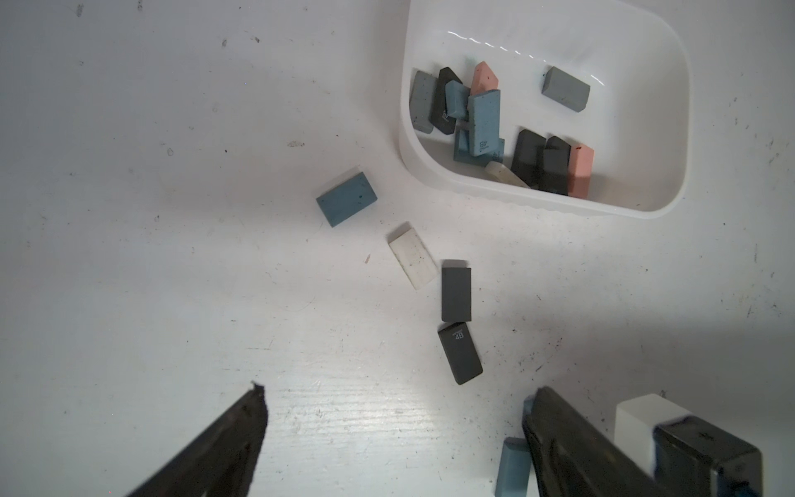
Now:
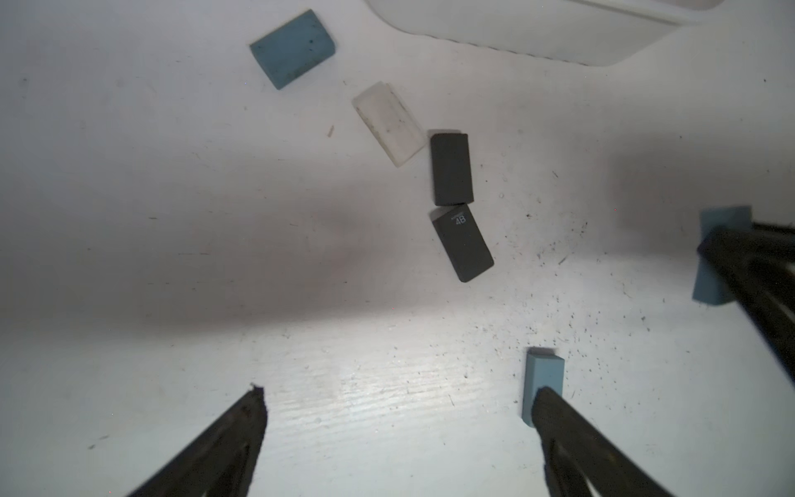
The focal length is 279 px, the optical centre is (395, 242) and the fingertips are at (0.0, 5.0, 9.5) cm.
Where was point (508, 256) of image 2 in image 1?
[495, 362]
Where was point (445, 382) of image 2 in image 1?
[436, 460]
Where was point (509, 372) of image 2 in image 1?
[487, 456]
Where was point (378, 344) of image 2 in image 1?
[387, 427]
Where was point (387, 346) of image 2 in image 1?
[394, 428]
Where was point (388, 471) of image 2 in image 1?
out of view
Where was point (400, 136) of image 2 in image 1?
[419, 269]
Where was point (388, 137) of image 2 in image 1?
[410, 269]
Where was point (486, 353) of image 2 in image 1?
[471, 439]
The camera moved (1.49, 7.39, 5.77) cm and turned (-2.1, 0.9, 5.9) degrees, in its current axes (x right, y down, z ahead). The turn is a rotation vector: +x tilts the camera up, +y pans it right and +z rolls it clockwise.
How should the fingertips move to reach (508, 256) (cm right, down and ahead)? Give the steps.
Same point in image 1: (495, 362)
Lens distortion: small, but non-square pixels can throw off triangulation
Depth by eye ~ 20.0 cm
Right of the camera = (x - centre x) * depth / focal length = (508 - 395) * 20.0 / 279 = 8.1 cm
Down from the camera = (y - centre y) * depth / focal length = (256 - 242) * 20.0 / 279 = 1.0 cm
Offset = (right, down, depth) - fingertips = (8.1, 1.0, 20.0) - (0.0, 5.0, 9.5) = (8.1, -4.0, 10.5) cm
Between the fingers? no
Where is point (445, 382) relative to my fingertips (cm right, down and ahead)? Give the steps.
Same point in image 1: (436, 460)
Lens distortion: small, but non-square pixels can throw off triangulation
Depth by eye ~ 18.7 cm
Right of the camera ~ 3.3 cm
Down from the camera ~ 8.7 cm
Offset = (right, down, depth) - fingertips = (3.3, 8.7, 18.7) - (0.0, 5.0, 9.5) = (3.3, 3.7, 9.2) cm
Between the fingers? no
